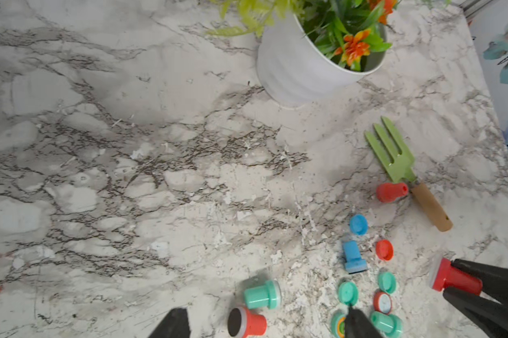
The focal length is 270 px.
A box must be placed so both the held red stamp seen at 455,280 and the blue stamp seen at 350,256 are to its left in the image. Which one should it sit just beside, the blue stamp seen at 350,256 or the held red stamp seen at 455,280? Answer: the held red stamp
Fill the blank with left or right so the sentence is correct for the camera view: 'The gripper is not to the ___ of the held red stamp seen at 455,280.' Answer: right
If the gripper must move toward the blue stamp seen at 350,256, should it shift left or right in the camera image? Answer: right
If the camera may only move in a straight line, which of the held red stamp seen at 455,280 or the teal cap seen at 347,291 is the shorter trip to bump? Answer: the held red stamp
